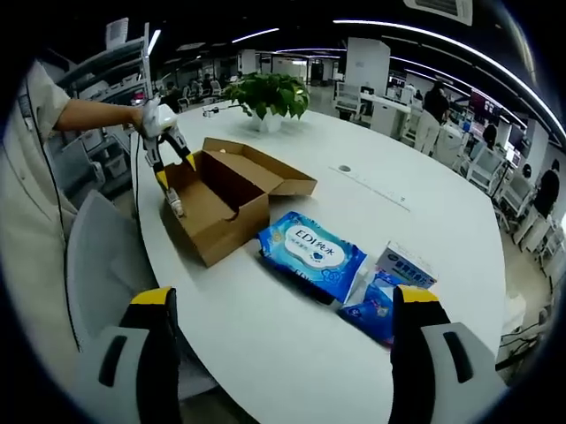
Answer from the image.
Operator: Check if the spot at pixel <169, 199> is closer to camera than the spot at pixel <299, 56>.
A: Yes
B: No
Robot: A
Operator: I'm trying to figure out if the spot at pixel <240, 74> or the spot at pixel <304, 292> is closer to the camera. Which?
A: the spot at pixel <240, 74>
B: the spot at pixel <304, 292>
Robot: B
Operator: How far away does the spot at pixel <313, 79> sit from the point where this was shot?
A: 16.1 metres
B: 5.0 metres
C: 9.0 metres
Robot: B
Operator: I want to know how far the spot at pixel <291, 65> is from the camera.
A: 8.1 metres
B: 4.9 metres
C: 13.4 metres
D: 3.0 metres
Robot: B
Operator: In this picture, how far from the camera is the spot at pixel <279, 305>?
A: 0.2 metres
B: 0.3 metres
Robot: B
Operator: how far is it the spot at pixel <291, 65> to the spot at pixel <304, 292>
A: 4.6 metres
B: 6.8 metres
Robot: B
